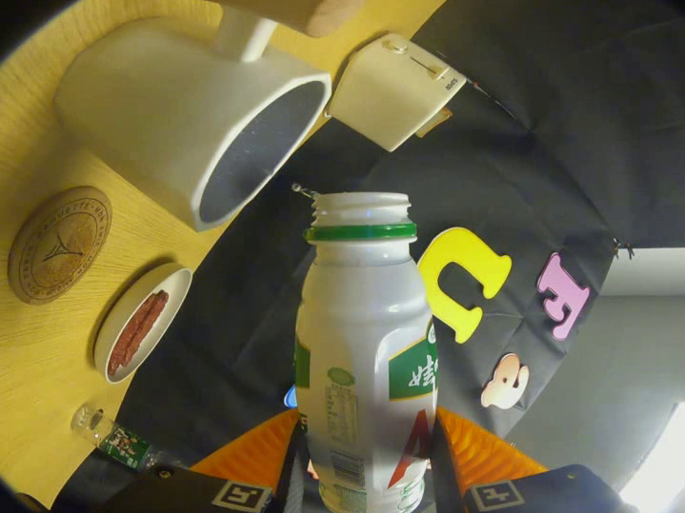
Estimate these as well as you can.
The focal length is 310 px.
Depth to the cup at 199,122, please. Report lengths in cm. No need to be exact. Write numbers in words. eight centimetres
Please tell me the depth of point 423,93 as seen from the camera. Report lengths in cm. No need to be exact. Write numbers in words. fifty centimetres
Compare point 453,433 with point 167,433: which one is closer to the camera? point 453,433
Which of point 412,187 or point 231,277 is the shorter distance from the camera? point 231,277
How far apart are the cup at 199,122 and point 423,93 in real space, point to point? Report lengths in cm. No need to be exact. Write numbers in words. fifty-five centimetres
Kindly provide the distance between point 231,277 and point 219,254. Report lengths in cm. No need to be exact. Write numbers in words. seven centimetres
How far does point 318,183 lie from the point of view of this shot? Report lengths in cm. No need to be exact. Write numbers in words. eighty-five centimetres
